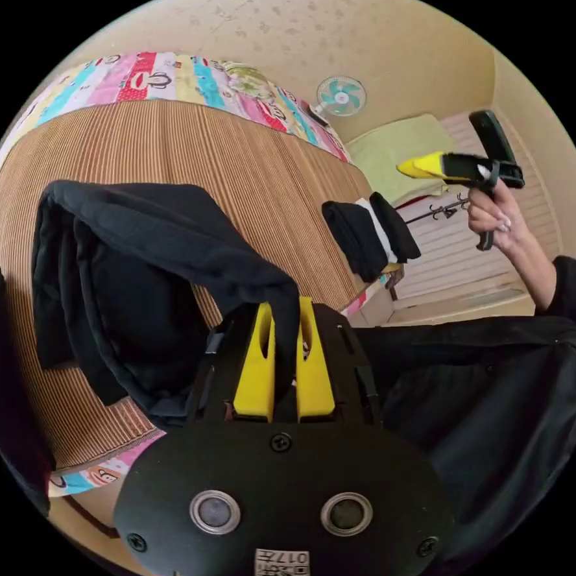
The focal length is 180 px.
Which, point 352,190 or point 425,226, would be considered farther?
point 425,226

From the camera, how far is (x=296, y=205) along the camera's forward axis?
56.9 centimetres

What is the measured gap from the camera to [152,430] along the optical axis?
0.191m

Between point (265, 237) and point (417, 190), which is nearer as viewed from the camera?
point (265, 237)

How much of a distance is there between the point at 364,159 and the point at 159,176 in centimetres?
218.9

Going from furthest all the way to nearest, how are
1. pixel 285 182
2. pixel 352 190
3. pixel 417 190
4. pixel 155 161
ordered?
1. pixel 417 190
2. pixel 352 190
3. pixel 285 182
4. pixel 155 161

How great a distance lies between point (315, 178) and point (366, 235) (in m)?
0.330

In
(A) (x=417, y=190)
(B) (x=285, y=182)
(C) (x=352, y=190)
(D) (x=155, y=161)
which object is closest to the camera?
(D) (x=155, y=161)

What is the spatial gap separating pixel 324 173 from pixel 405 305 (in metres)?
2.564

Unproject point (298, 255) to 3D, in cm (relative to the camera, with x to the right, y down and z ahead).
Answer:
(3.0, -8.9, 50.6)

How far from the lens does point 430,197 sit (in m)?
1.781

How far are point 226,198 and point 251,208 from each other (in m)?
0.070

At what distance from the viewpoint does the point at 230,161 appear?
1.406 ft

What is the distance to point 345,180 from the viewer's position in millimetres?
932

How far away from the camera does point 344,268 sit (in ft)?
2.144

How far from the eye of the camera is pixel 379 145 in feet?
5.058

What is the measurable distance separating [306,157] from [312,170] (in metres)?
0.088

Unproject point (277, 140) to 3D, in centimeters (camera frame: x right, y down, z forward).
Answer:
(-4.2, -61.1, 61.9)

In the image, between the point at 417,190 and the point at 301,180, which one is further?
the point at 417,190

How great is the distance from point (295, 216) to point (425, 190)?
208.3 cm

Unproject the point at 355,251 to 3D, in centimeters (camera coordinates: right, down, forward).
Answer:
(26.0, -14.3, 67.1)

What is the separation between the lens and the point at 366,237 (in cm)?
69.0

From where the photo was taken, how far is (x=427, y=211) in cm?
188.7
